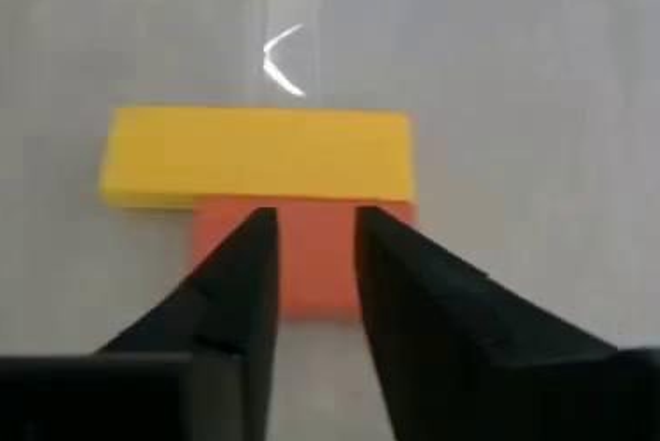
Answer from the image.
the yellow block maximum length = 8.7 cm
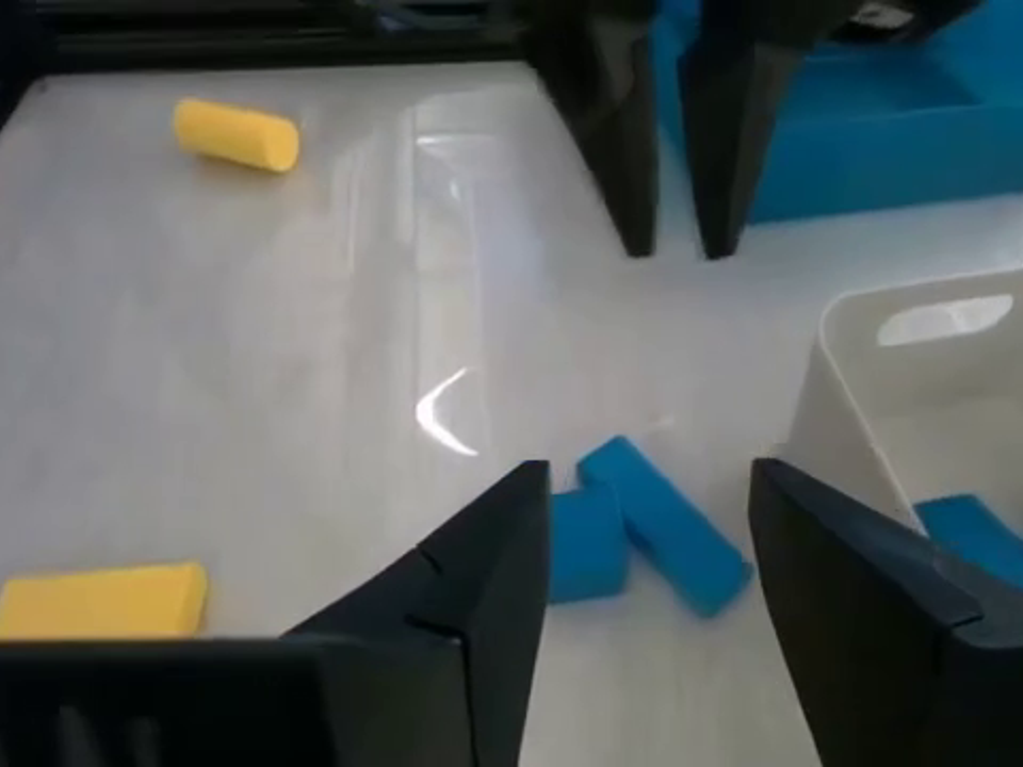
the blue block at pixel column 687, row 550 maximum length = 7.4 cm
